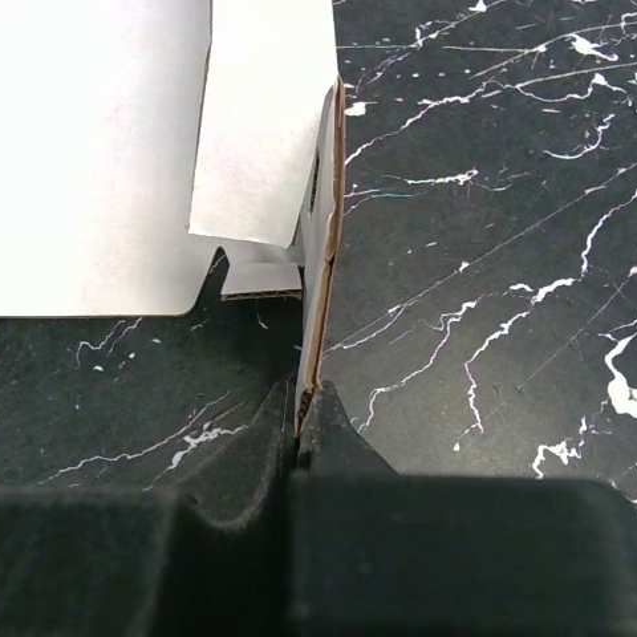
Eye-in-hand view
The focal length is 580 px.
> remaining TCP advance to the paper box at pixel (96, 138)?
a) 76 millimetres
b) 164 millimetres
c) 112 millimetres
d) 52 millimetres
a) 76 millimetres
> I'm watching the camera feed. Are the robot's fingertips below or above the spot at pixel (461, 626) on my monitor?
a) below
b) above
b) above
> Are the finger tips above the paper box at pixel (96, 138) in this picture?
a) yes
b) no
b) no
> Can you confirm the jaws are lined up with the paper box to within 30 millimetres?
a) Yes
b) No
b) No
